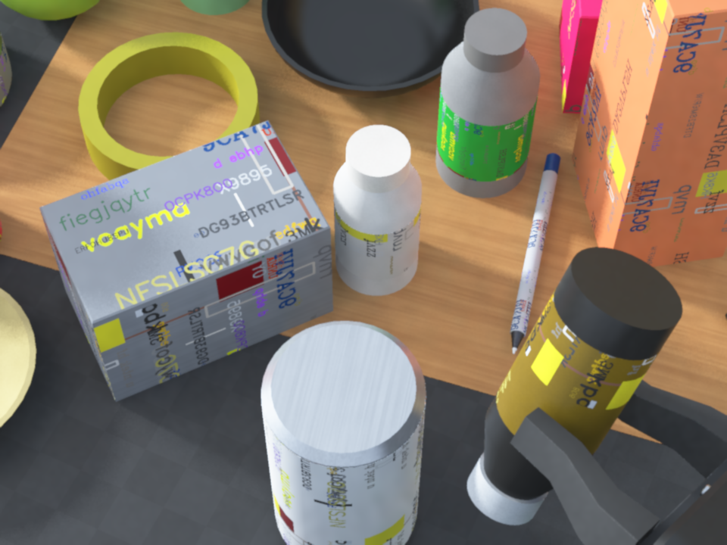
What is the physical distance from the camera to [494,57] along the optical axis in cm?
70.9

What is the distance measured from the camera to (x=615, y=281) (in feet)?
1.733

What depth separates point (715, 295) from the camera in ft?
2.486

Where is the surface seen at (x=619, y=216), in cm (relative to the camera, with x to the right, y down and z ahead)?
(12.5, -2.7, 72.3)

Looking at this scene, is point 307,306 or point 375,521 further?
point 307,306

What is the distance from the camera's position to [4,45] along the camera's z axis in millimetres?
817

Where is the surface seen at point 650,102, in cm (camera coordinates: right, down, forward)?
(12.5, -7.4, 64.7)

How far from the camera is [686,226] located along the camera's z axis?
738 mm

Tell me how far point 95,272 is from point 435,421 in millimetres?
178

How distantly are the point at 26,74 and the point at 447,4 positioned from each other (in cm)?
24.1

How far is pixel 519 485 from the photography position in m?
0.567

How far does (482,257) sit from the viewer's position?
77.0 centimetres

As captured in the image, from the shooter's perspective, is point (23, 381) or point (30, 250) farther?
point (30, 250)

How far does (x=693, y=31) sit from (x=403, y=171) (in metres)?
0.149

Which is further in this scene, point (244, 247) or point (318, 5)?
point (318, 5)

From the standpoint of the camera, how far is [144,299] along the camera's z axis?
666 millimetres

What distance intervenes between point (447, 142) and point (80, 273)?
0.206m
